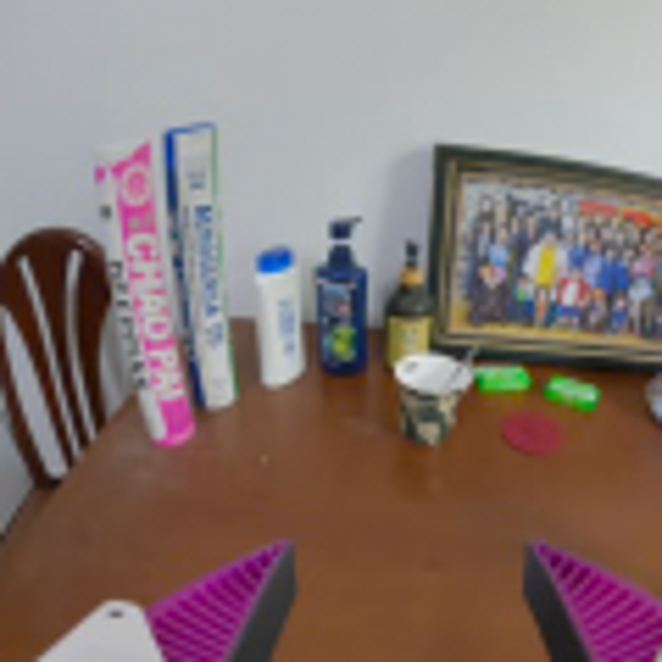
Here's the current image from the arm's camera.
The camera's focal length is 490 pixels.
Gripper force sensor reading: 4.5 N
1. Which has the larger depth value, the wooden chair at column 52, row 342 or the white bottle at column 280, row 314?
the wooden chair
2. distance the point at column 403, row 525 and point column 136, row 509
Report lengths in millimetres.
approximately 324 millimeters
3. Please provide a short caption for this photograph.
Household items on a brown table beside a framed group photograph
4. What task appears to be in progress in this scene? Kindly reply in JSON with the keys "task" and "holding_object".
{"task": "possibly approaching items on a table in order to pick one up", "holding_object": false}
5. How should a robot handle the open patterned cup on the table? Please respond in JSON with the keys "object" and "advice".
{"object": "patterned cup", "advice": "Grip it gently around the sides and keep it upright, as it is open at the top and may hold something."}
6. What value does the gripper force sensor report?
The gripper force sensor reports 4.5 N.
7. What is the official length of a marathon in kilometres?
The official length of a marathon is 42.195 kilometres.
